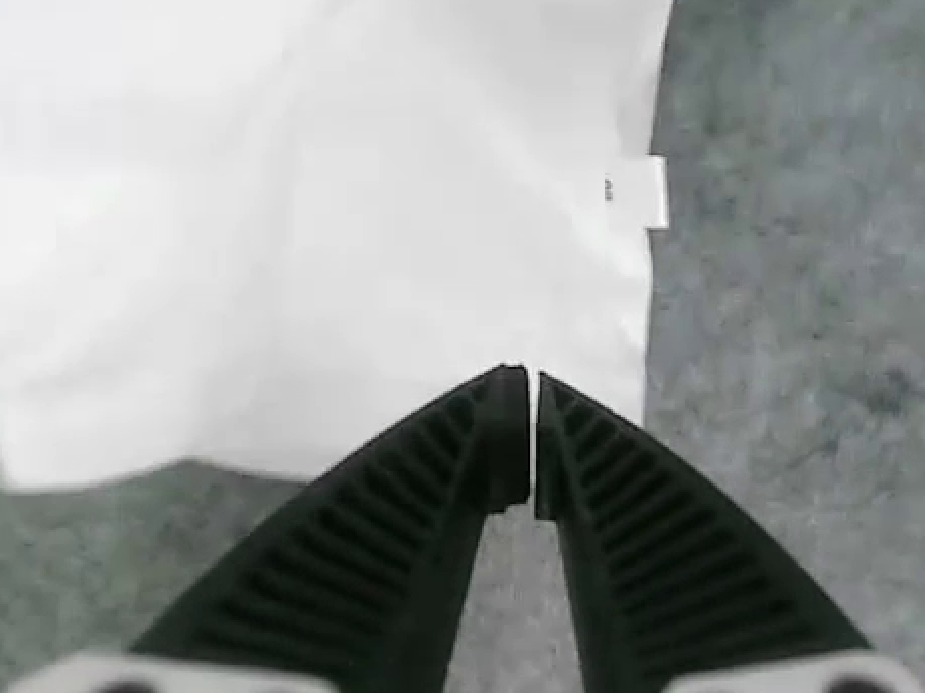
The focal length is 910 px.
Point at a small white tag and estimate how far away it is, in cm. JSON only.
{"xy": [637, 200], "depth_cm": 21.8}
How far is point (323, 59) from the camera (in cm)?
20.5
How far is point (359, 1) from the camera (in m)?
0.20
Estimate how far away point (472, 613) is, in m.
0.23
